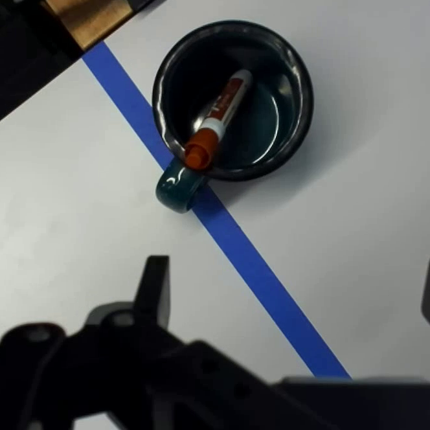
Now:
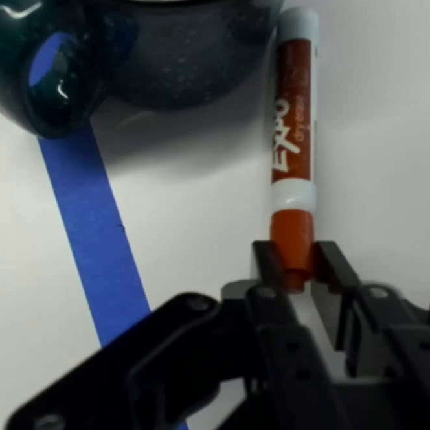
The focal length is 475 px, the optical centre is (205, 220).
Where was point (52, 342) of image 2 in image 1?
[224, 291]
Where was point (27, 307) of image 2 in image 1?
[207, 278]
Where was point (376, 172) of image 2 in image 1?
[359, 156]
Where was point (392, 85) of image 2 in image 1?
[354, 105]
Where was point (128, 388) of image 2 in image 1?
on the gripper
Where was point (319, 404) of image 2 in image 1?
on the gripper
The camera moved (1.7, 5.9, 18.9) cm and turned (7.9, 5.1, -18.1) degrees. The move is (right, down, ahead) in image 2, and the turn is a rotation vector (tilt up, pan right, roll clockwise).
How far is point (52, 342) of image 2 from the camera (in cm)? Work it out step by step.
In image 1: (224, 291)
Lens distortion: small
Without the rotation = (224, 291) rotated by (-7.9, -5.1, 18.1) degrees = (148, 355)
Disparity in x = 148 - 52 = 96 px
Pixels from centre = 148 - 205 = -57 px
Depth = (focal length × move right - pixels from centre × move ahead) / disparity = (475 × 1.7 - (-57) × 18.9) / 96 = (807.5 - (-1077.3)) / 96 = 1884.8 / 96 = 19.6 cm
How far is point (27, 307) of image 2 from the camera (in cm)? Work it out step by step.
In image 1: (207, 278)
Lens distortion: small
Without the rotation = (207, 278) rotated by (-7.9, -5.1, 18.1) degrees = (136, 336)
Disparity in x = 136 - 27 = 109 px
Pixels from centre = 136 - 205 = -69 px
Depth = (focal length × move right - pixels from centre × move ahead) / disparity = (475 × 1.7 - (-69) × 18.9) / 109 = (807.5 - (-1304.1)) / 109 = 2111.6 / 109 = 19.4 cm
